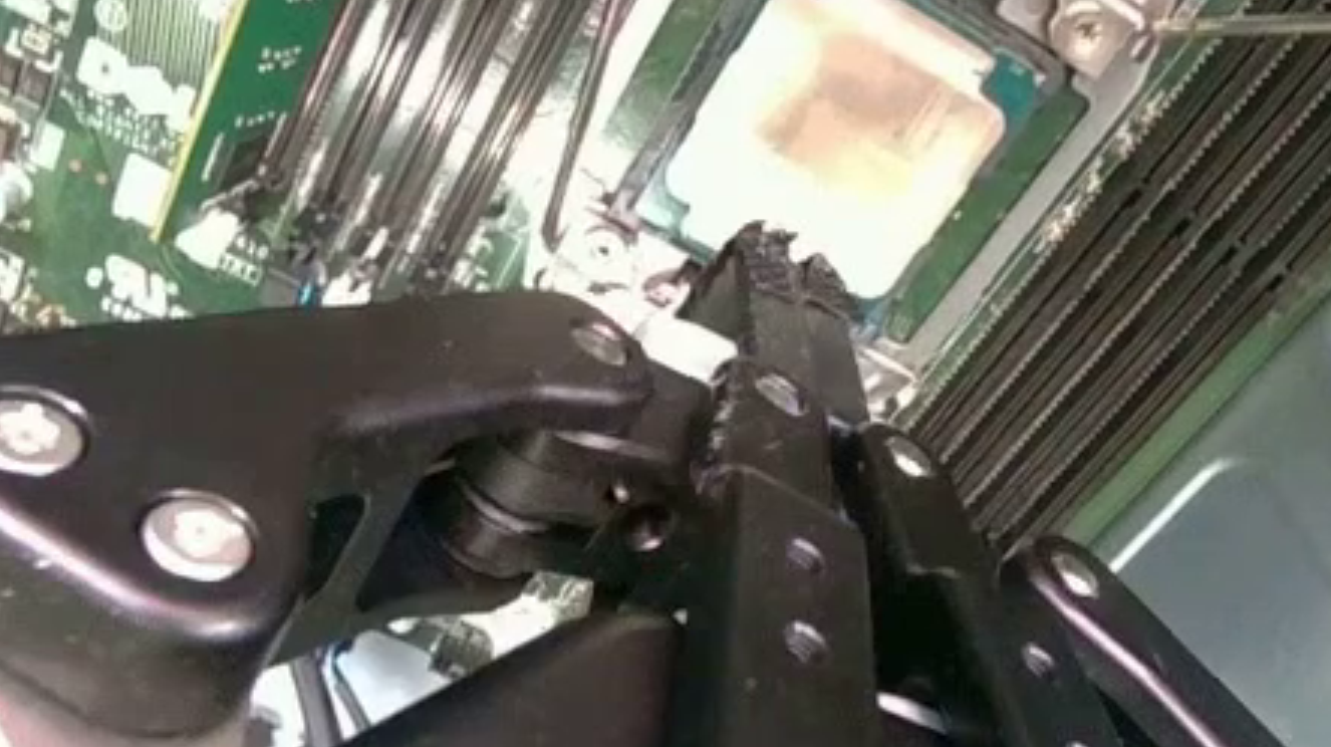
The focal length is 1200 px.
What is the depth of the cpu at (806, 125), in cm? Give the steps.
Actual size ~ 4.3 cm
Edge pixels: (720, 72), (948, 212)
Size in pixels = sqrt((948 - 720)**2 + (212 - 72)**2) = 268 px
Distance from the camera = focal length * actual size / size in pixels = 1200 * 4.3 / 268 = 19.3 cm
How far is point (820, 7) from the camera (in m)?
0.177
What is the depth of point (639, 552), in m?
0.111
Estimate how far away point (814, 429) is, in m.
0.123
